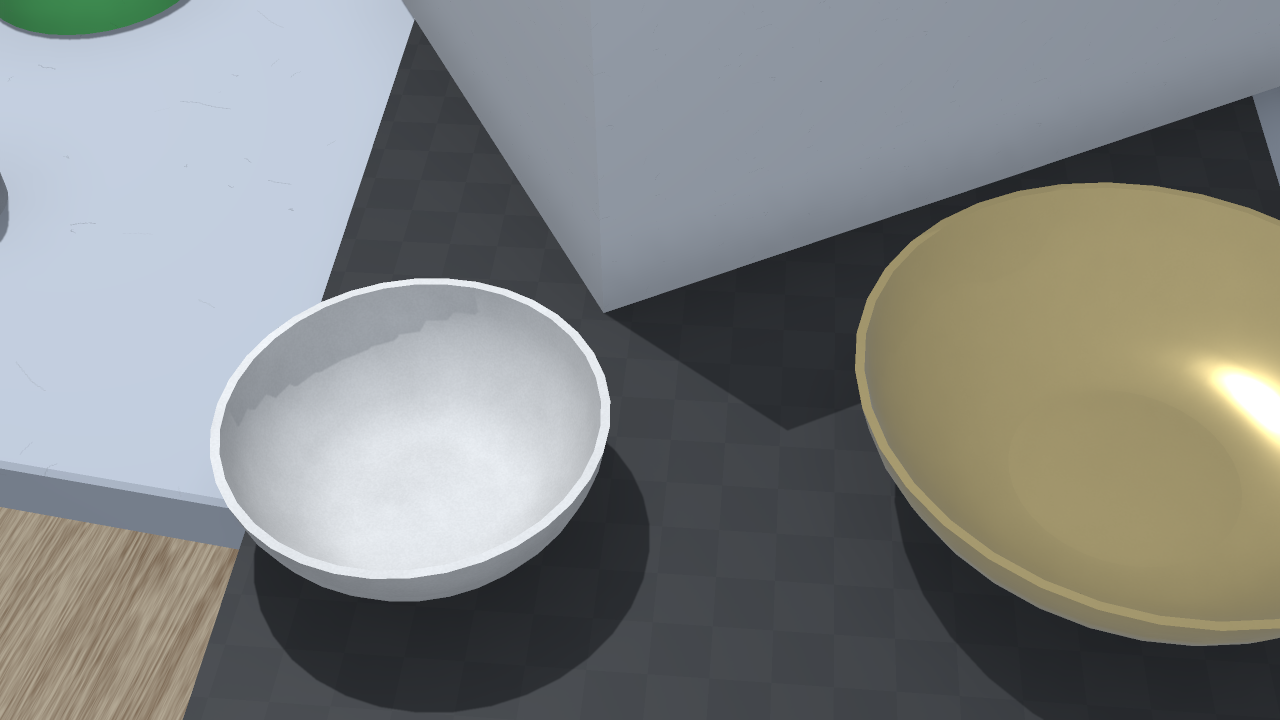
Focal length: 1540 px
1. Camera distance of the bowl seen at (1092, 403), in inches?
~21.4 inches.
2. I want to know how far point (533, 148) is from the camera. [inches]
~23.6 inches.
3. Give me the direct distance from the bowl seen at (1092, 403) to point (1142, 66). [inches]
~6.4 inches.
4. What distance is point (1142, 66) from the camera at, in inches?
~24.6 inches.
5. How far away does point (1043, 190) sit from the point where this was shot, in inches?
~21.6 inches.
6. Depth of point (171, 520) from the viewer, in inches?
~21.2 inches.
